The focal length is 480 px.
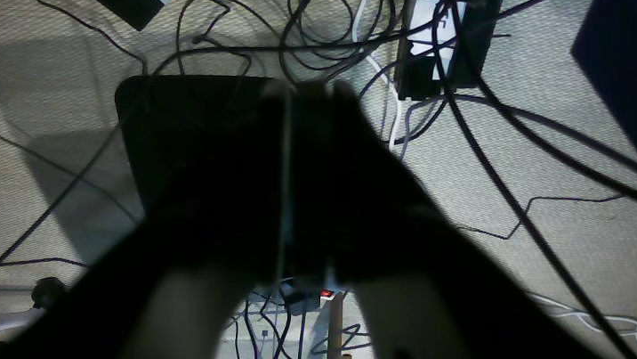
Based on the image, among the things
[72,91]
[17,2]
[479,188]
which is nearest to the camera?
[17,2]

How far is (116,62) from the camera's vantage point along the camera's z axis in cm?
75.0

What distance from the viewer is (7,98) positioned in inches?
31.43

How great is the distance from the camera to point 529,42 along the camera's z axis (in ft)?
2.55

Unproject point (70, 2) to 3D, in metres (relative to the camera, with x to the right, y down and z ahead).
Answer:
(-0.362, -0.259, 0.679)

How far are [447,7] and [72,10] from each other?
1.803 ft

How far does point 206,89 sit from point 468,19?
1.385 feet

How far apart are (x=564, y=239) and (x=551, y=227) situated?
56mm

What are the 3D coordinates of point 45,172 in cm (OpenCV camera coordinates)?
(-52.4, -1.5, 91.8)

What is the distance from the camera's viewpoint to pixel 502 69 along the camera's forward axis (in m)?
0.81

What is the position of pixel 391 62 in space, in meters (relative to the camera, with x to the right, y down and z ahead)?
(0.117, -0.188, 0.766)

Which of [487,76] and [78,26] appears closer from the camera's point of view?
[78,26]

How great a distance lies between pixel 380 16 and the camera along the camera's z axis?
2.334ft

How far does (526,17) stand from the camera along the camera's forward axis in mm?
749

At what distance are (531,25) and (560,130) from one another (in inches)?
9.10

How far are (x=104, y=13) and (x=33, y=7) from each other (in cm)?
10.3

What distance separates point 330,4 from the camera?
2.314ft

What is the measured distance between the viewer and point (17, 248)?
1088 millimetres

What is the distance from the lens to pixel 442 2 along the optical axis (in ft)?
2.21

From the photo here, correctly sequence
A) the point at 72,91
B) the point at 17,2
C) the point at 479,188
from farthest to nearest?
the point at 479,188 > the point at 72,91 > the point at 17,2

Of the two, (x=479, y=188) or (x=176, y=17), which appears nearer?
(x=176, y=17)

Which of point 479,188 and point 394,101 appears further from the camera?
point 479,188

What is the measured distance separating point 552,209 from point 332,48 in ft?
2.02
